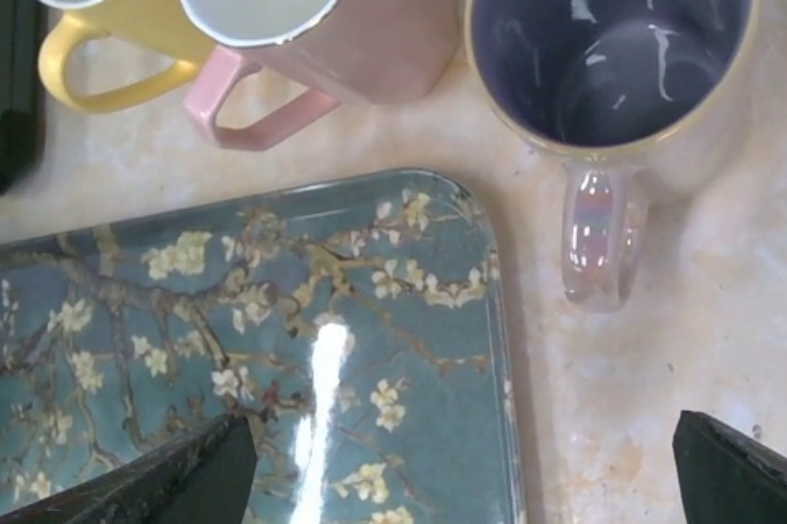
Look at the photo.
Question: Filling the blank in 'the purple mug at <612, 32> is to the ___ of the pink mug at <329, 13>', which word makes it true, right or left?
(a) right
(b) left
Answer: a

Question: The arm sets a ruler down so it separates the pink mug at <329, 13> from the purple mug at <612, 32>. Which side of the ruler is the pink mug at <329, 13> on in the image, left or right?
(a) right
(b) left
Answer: b

